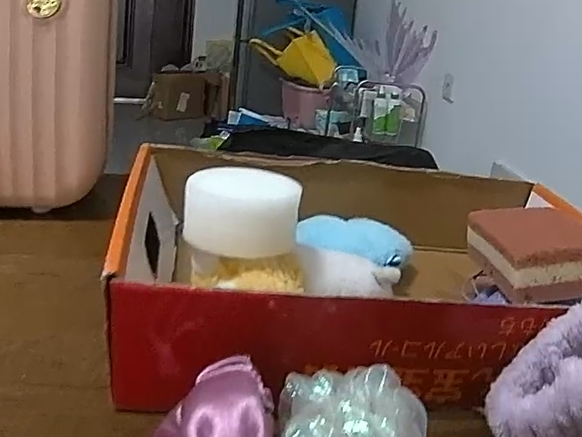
To get to the red cardboard box @ 446,347 in this view, which way must the white foam cylinder slide, left or right?
=> Right
Based on the image, is the white foam cylinder more than 120 mm across? Reply YES or NO.
=> NO
is the white foam cylinder left or right of the blue plush toy in this picture?
=> Left
